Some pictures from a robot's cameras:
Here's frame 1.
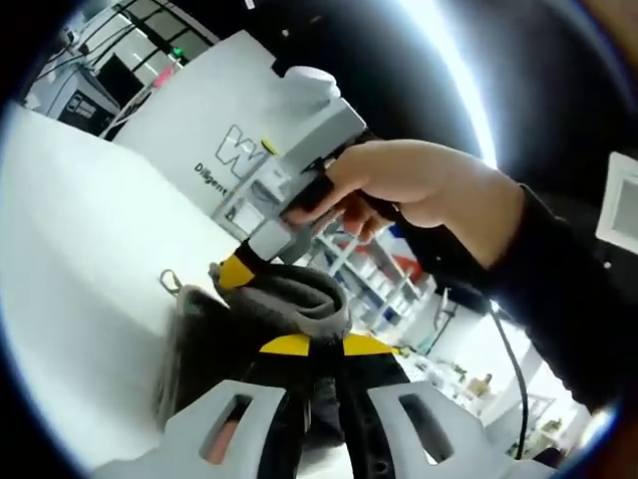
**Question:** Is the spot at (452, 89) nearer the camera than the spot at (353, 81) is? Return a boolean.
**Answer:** True

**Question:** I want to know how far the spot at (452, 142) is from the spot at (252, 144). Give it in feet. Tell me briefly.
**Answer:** It comes to 8.3 ft.

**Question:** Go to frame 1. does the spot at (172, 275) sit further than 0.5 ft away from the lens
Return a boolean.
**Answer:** True

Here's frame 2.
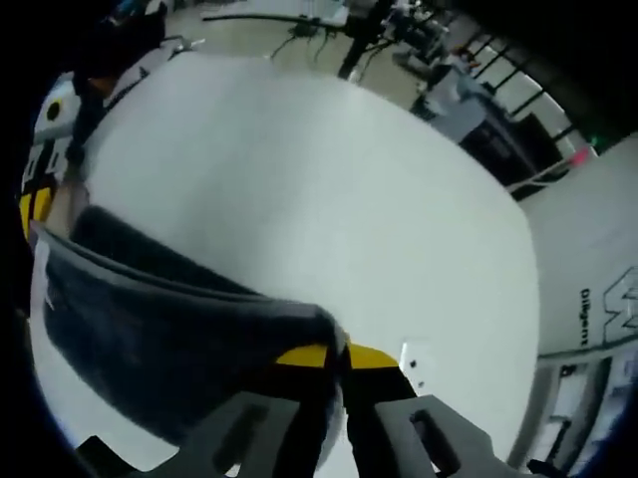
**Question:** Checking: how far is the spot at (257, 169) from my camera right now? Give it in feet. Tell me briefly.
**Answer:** Its depth is about 0.7 ft.

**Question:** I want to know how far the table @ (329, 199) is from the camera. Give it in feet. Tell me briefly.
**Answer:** 0.8 ft.

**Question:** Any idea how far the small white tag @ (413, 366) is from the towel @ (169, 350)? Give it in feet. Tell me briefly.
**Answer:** roughly 0.8 ft

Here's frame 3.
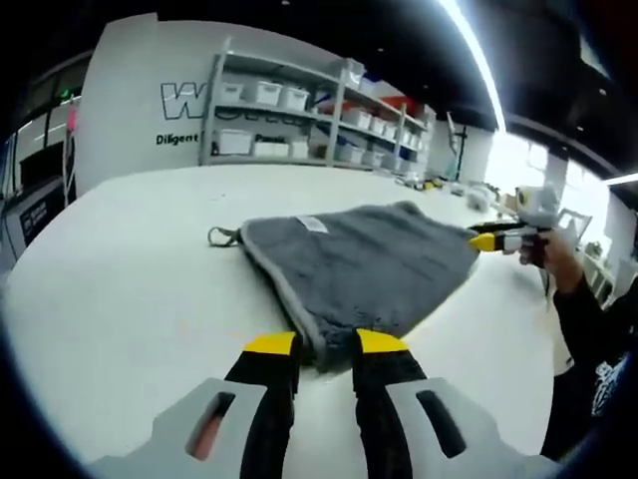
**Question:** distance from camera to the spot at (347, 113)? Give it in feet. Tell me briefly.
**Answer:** Roughly 9.1 ft from the viewpoint.

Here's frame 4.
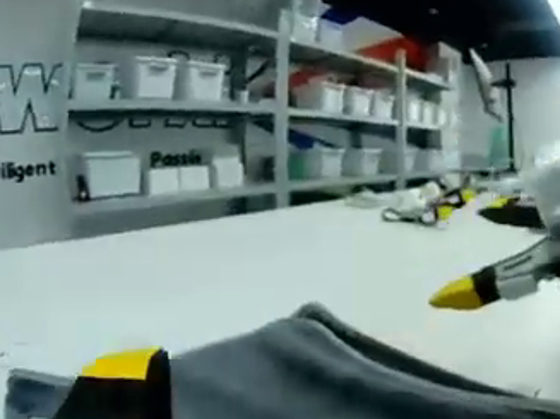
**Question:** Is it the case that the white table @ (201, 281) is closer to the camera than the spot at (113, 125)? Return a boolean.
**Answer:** True

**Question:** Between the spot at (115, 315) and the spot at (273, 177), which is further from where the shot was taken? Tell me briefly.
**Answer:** The spot at (273, 177) is further.

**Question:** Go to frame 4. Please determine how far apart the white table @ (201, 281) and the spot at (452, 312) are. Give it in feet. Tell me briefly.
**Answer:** About 1.3 ft apart.

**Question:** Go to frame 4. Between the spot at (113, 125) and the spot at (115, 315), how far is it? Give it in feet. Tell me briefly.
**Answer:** Close to 7.6 ft.

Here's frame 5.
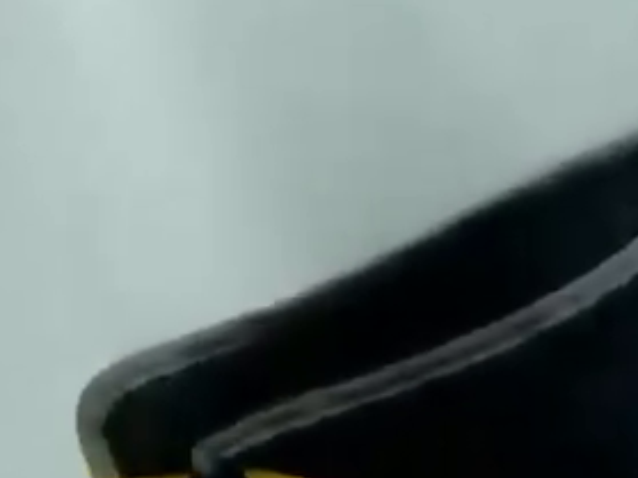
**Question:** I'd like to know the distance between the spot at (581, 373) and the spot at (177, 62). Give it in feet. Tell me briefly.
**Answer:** Best guess: 0.5 ft.

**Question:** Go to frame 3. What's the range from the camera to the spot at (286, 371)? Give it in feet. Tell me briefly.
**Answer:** Maybe 0.2 ft.

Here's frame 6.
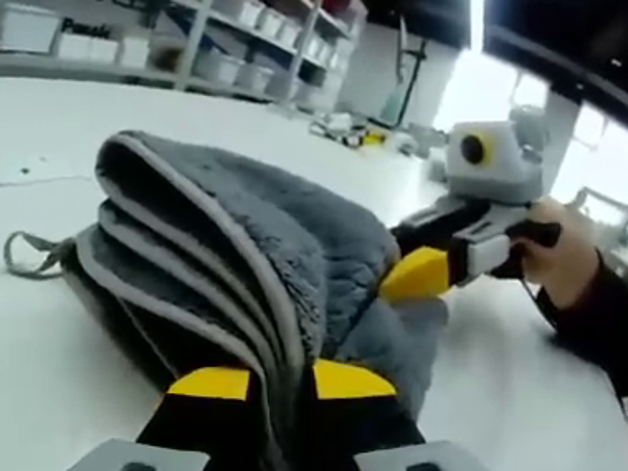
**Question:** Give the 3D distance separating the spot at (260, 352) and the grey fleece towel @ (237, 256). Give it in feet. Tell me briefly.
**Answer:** Looks like 0.1 ft.

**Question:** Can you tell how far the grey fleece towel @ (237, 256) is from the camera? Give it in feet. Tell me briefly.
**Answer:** About 0.4 ft from the camera.

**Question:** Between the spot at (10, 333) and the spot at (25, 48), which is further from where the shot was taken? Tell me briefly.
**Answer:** Farther: the spot at (25, 48)

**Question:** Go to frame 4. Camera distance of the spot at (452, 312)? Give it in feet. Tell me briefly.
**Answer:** The spot at (452, 312) sits about 1.3 ft away.

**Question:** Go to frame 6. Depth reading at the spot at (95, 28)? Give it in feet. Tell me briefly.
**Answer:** The depth is 6.4 ft.

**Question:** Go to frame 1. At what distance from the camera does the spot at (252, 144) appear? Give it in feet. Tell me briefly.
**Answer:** It's about 8.3 ft away.

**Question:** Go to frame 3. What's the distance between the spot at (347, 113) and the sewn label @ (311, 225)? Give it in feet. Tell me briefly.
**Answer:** It's about 10.5 ft.

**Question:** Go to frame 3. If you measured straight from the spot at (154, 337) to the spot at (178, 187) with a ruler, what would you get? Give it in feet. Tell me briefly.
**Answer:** It's about 1.6 ft.

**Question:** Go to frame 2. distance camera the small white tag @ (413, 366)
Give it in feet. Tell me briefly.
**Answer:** Somewhere near 0.7 ft.

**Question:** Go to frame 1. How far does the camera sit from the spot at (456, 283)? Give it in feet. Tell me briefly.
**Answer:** Somewhere near 14.7 ft.

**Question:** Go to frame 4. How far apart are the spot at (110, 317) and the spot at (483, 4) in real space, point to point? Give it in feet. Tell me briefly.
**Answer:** Close to 15.1 ft.

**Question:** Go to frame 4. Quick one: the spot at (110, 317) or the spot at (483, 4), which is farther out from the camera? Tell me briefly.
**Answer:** The spot at (483, 4) is the more distant one.

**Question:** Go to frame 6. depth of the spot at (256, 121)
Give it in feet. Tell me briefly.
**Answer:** That's 3.1 ft.

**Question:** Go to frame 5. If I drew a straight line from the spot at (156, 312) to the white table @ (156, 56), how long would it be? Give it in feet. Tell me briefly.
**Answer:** Roughly 0.3 ft.

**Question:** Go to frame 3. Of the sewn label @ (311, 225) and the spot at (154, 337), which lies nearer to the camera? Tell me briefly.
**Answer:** That's the spot at (154, 337).

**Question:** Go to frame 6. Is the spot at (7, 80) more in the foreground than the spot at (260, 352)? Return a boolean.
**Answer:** False

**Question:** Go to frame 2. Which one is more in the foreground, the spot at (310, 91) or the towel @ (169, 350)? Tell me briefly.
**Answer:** It's the towel @ (169, 350).

